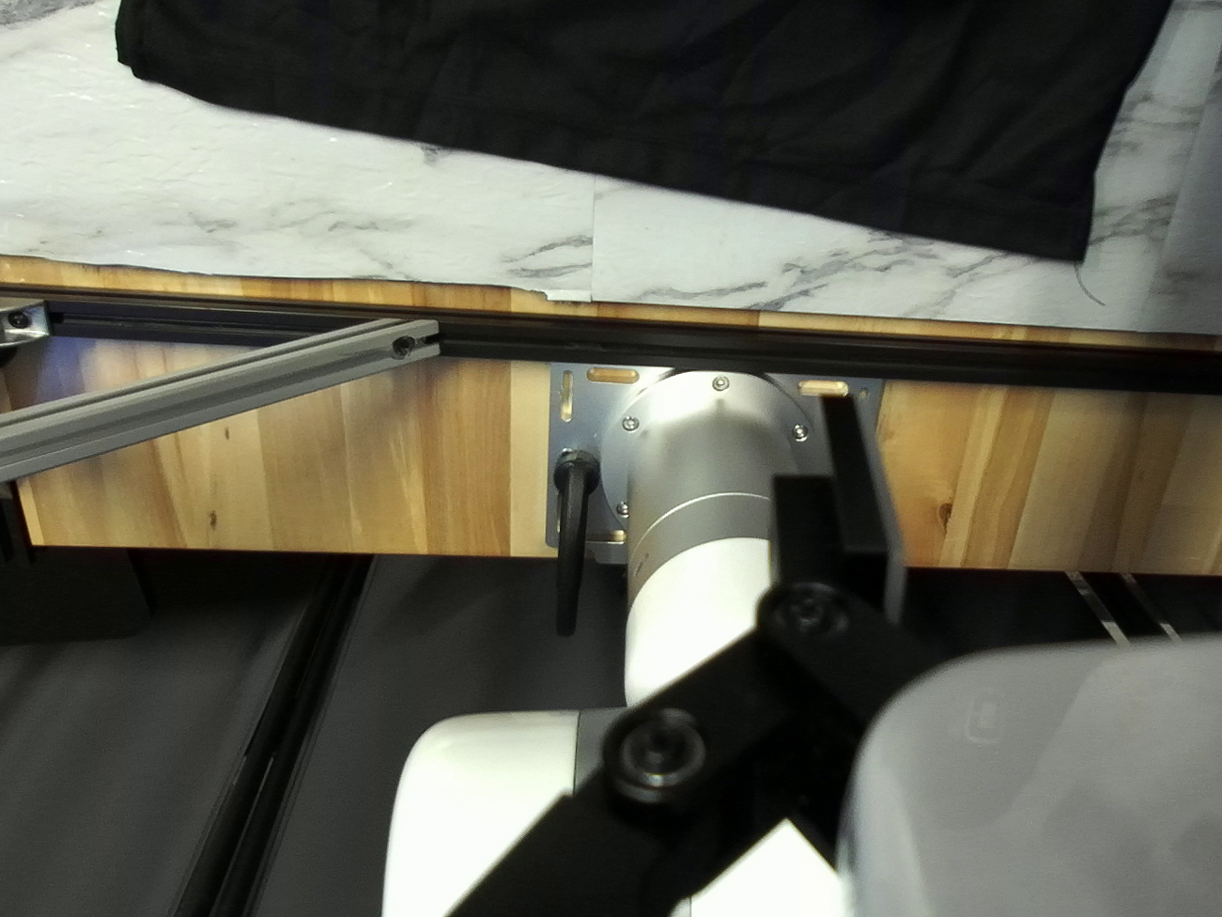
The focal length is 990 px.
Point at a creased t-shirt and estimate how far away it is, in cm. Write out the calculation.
Location: (855, 62)
Opposite edges: (155, 80), (1131, 80)
Size in pixels = 1131 − 155 = 976 px
True size ≈ 46.2 cm
Distance = focal length × true size ÷ size in pixels = 990 × 46.2 ÷ 976 = 46.9 cm
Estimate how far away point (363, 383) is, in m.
0.541
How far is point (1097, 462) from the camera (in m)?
0.607
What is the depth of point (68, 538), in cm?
56.7
